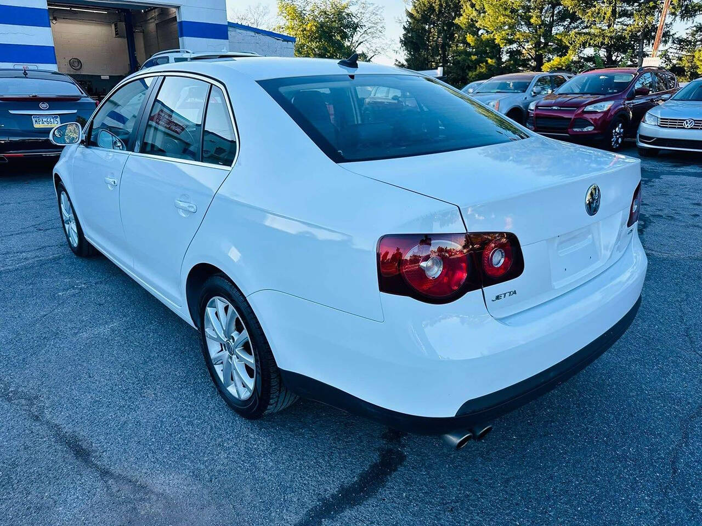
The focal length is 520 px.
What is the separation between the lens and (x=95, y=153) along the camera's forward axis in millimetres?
3584

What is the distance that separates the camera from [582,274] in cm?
202

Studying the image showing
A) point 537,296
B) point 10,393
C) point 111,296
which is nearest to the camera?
point 537,296

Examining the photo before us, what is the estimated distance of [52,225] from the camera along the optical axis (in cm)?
567

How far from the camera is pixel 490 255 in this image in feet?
5.50

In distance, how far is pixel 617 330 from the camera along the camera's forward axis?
7.07 ft

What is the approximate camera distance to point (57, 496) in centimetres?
201

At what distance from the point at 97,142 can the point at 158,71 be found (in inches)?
35.0

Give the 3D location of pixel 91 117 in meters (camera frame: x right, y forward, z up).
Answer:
(-1.90, 3.85, 1.07)

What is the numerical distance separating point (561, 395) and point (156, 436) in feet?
6.35

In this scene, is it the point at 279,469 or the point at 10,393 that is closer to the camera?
the point at 279,469

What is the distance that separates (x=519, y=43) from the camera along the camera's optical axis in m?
35.3

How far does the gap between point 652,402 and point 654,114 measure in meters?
8.31

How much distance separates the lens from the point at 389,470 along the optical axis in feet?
7.00

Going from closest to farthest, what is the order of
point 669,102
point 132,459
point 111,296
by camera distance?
point 132,459 < point 111,296 < point 669,102

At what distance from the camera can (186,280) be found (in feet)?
8.47

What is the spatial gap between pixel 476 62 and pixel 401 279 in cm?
3964

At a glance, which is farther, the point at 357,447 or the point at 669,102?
the point at 669,102

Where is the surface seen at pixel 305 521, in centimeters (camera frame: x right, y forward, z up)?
(-17, 189, -93)

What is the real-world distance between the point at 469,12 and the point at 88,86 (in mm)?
26746

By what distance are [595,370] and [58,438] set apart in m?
2.66

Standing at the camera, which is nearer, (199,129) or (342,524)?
(342,524)

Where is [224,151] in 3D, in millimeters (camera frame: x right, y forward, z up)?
(-566, 2338, 498)
